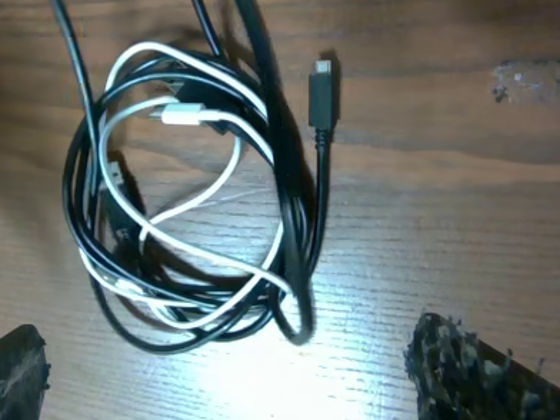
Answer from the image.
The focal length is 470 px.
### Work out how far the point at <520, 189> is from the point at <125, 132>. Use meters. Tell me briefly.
About 0.173 m, straight-line.

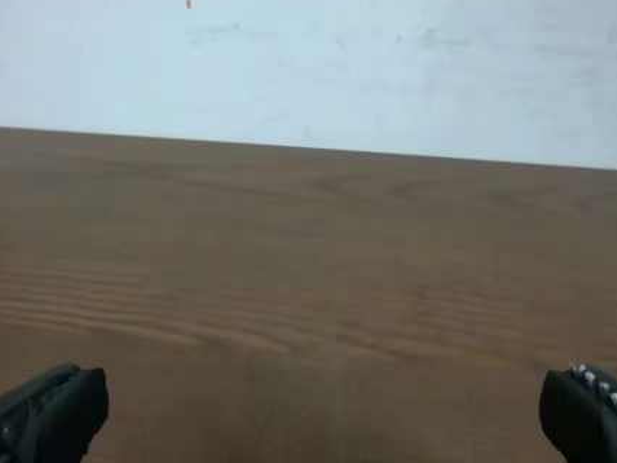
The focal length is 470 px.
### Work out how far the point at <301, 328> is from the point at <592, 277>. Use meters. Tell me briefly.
About 0.260 m, straight-line.

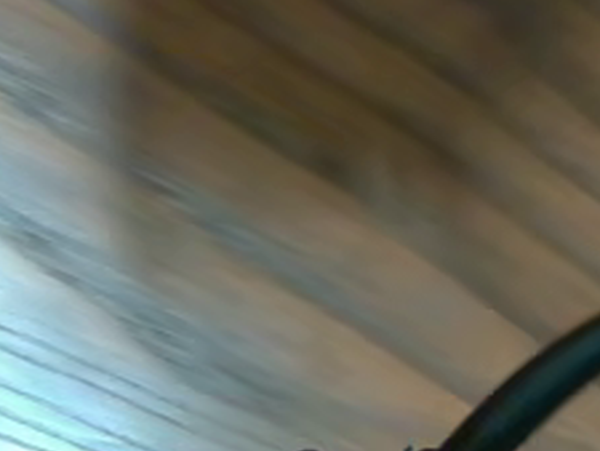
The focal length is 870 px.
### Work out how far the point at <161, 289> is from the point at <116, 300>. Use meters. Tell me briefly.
About 0.007 m, straight-line.

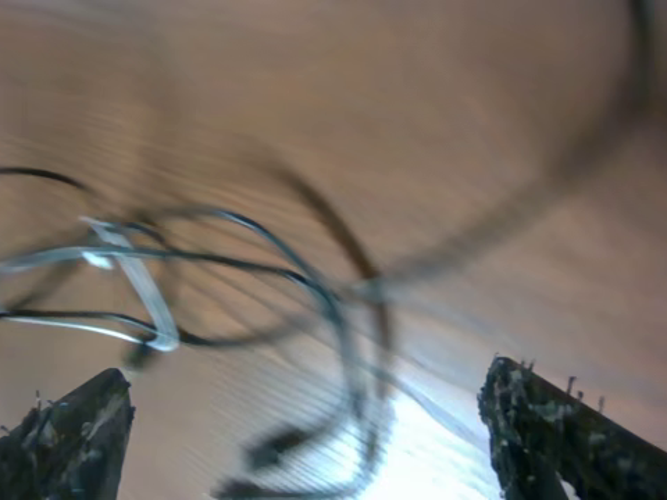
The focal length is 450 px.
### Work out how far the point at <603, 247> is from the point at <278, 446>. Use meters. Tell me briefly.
About 0.187 m, straight-line.

